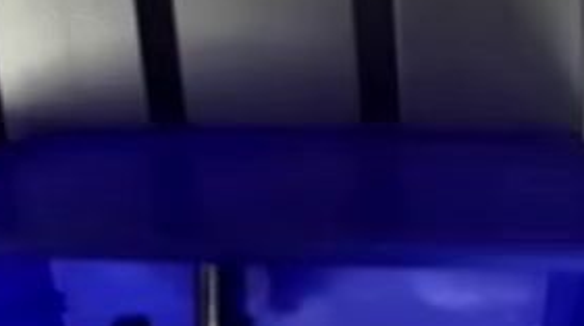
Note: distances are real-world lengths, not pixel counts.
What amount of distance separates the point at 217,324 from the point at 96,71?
67mm

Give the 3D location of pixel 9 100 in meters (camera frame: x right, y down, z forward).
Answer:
(-0.072, -0.017, 0.194)

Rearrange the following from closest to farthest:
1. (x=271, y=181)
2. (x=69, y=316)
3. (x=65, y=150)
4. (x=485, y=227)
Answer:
1. (x=485, y=227)
2. (x=271, y=181)
3. (x=65, y=150)
4. (x=69, y=316)

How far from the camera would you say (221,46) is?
0.180 meters

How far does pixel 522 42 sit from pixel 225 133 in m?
0.068

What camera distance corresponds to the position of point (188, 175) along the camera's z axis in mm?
143

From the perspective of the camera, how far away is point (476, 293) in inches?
7.32

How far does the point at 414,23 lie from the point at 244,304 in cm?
8.0

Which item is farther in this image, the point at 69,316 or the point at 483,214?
the point at 69,316

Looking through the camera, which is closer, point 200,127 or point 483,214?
point 483,214

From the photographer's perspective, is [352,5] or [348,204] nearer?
[348,204]

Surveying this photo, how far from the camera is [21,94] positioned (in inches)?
7.58

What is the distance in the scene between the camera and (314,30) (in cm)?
17.5

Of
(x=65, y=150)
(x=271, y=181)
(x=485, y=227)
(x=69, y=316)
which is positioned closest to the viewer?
(x=485, y=227)

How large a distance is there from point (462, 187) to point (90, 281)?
0.361ft

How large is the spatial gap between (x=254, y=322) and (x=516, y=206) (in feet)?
0.307

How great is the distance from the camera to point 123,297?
7.91 inches

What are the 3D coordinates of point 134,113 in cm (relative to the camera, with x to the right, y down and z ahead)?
(-3.8, -1.2, 18.9)

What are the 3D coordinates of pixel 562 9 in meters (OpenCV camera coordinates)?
(0.057, -0.034, 0.163)

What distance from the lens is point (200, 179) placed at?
14.0 centimetres

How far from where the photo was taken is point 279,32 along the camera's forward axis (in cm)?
17.7

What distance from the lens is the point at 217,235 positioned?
0.111 m

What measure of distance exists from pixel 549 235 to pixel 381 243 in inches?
0.96
